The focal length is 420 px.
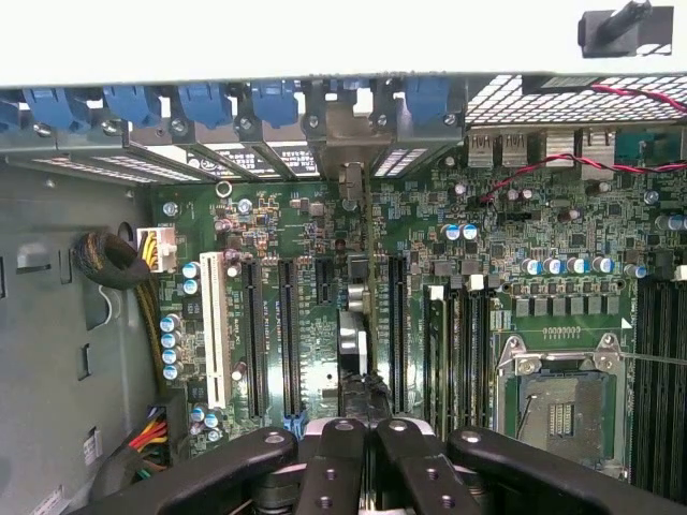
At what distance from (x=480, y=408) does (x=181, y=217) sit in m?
0.204

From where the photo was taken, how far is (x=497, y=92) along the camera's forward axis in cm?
15.0

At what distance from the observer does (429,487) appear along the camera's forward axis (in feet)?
0.261

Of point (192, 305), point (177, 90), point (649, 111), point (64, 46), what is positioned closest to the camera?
point (64, 46)

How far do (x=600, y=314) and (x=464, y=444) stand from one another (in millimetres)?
189

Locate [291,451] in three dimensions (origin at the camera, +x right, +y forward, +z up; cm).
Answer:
(-1.2, 9.6, -4.3)

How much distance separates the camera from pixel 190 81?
0.086 metres

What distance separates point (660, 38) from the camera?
0.282 ft

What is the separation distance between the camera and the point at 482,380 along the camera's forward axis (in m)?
0.244

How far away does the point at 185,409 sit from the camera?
24.0cm

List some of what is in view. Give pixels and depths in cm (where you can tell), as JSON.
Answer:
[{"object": "open processor socket", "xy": [564, 402], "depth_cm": 24.6}, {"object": "gpu", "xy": [355, 333]}]

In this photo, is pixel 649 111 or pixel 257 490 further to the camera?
pixel 649 111

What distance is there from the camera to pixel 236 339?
243 mm

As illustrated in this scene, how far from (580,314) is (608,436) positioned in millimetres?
76

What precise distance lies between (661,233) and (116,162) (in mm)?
280

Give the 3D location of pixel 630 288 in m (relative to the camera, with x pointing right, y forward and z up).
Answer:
(0.166, 0.241, -0.015)

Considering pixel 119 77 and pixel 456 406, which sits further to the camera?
pixel 456 406

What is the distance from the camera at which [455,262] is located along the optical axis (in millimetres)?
240
